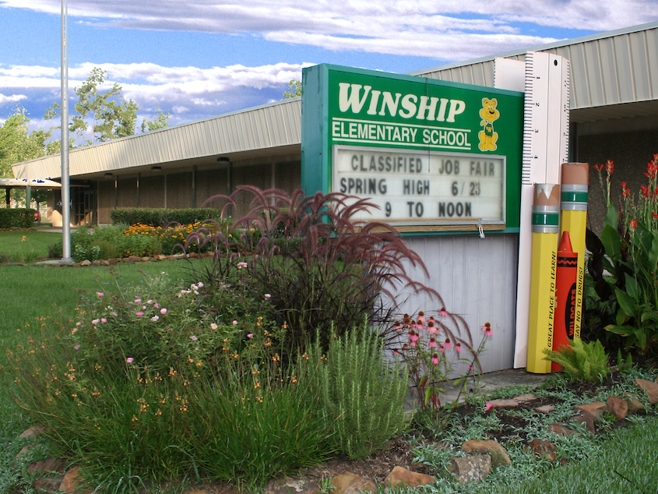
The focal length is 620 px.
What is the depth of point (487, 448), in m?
3.56
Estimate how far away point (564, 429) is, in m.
3.92
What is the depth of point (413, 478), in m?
3.24
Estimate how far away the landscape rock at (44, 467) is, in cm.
358.3
